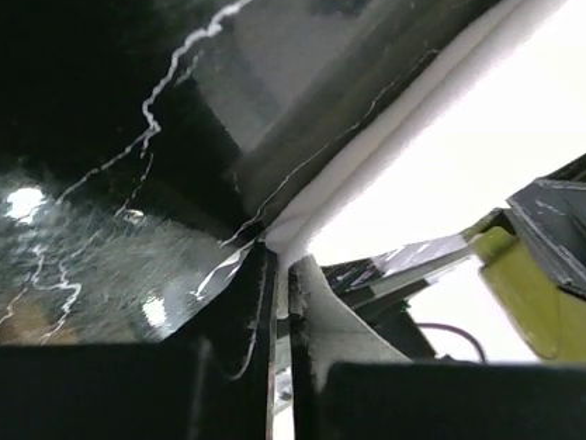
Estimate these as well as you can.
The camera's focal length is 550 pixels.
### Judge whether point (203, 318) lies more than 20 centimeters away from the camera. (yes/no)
no

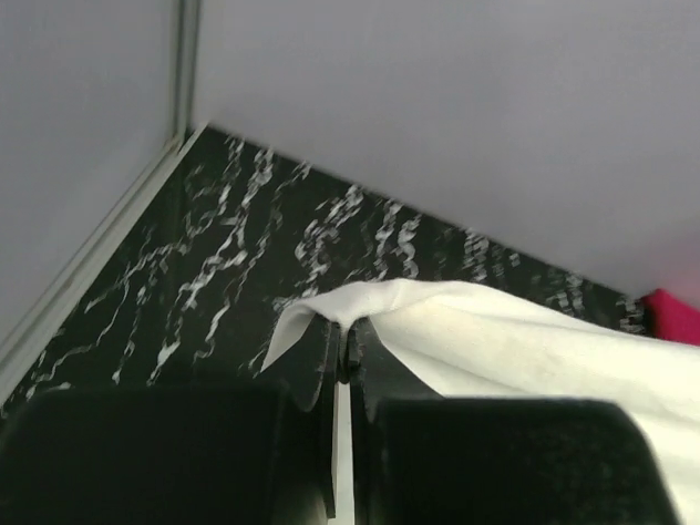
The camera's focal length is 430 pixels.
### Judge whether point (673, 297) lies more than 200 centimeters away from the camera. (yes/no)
no

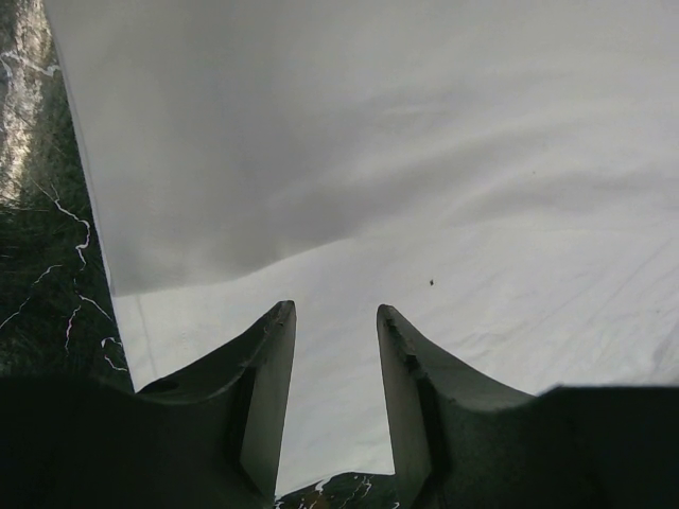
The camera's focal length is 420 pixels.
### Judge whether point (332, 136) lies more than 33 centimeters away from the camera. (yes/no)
no

